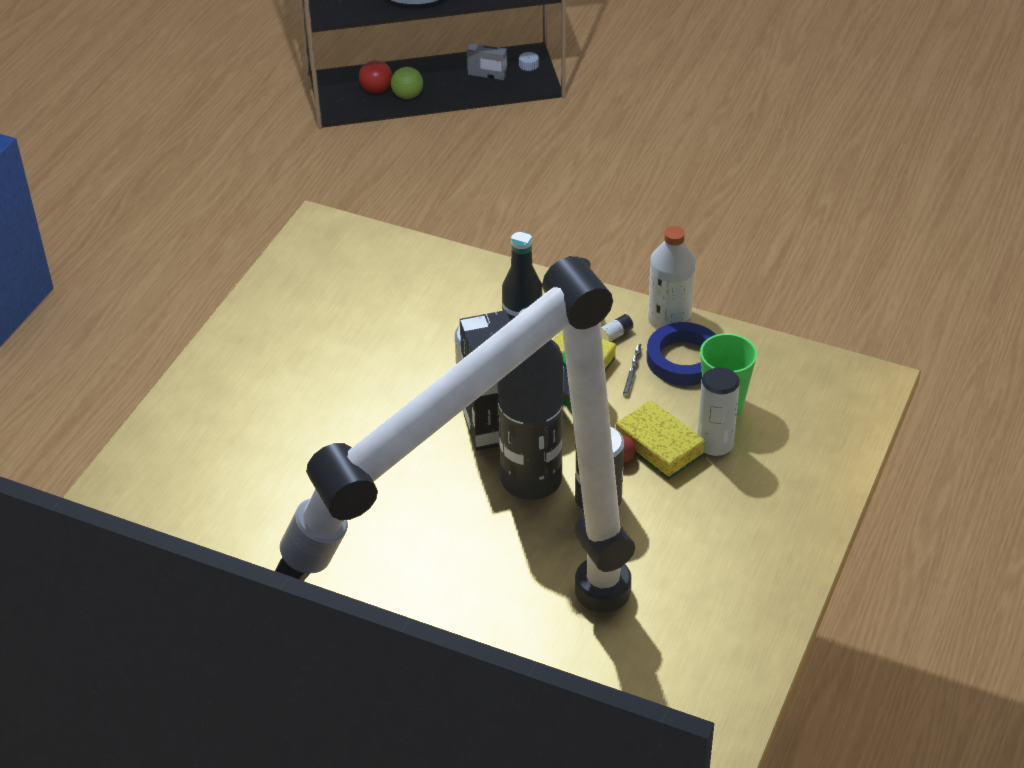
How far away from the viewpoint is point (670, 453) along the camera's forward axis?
8.692 feet

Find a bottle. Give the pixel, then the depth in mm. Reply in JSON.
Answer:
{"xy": [671, 280], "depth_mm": 2803}

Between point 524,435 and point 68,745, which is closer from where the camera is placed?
point 68,745

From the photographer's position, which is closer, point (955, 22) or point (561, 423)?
point (561, 423)

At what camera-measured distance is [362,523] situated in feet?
8.560

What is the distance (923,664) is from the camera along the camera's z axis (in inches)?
125.00

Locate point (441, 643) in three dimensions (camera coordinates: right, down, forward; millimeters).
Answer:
(-71, 261, 1882)

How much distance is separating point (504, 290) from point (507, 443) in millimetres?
272

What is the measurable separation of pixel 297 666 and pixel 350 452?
238mm

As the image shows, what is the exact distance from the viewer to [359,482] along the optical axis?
1.986 m

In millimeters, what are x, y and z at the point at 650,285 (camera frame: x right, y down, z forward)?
(210, -150, 2844)

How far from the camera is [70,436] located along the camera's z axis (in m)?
3.589

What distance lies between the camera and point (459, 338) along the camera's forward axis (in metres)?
2.714

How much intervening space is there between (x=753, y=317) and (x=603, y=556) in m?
1.485

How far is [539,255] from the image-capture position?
394.7 centimetres

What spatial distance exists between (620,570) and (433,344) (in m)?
0.550

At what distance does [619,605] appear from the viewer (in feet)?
8.154

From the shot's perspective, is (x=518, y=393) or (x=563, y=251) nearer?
(x=518, y=393)
